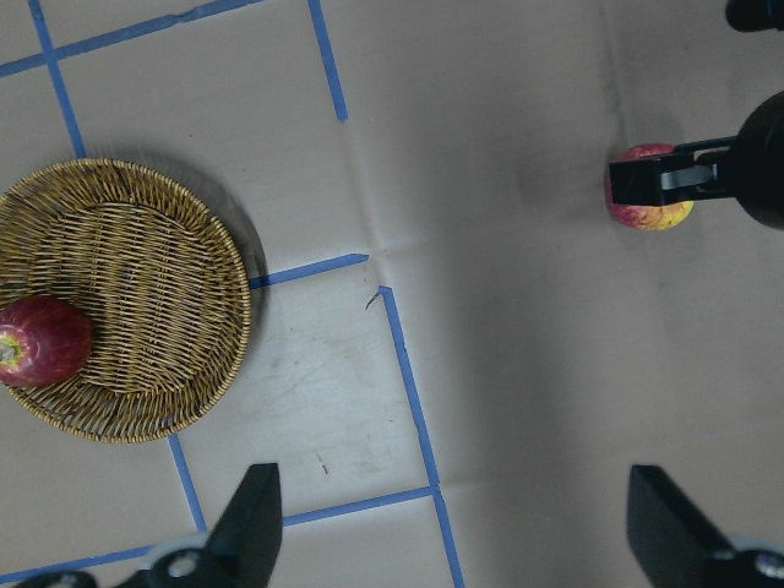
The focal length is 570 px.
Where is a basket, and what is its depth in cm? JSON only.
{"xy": [107, 235], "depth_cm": 49.5}
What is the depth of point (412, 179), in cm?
50.1
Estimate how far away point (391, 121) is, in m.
0.489
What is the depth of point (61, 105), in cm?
48.8
